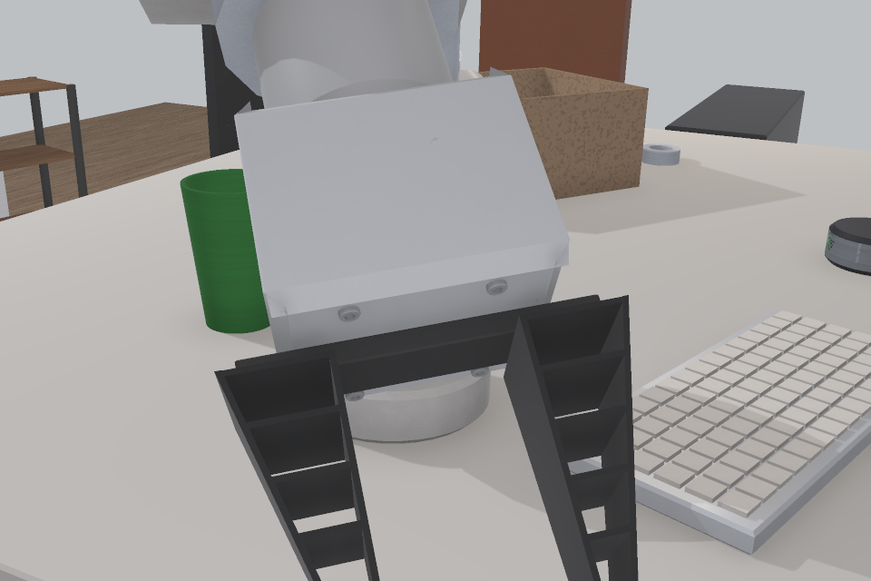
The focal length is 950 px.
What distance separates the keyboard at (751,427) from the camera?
56.5 centimeters
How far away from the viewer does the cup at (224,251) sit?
69.2 centimeters
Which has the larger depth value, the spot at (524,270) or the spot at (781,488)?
The spot at (781,488)
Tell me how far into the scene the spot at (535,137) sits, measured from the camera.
106.1 centimeters
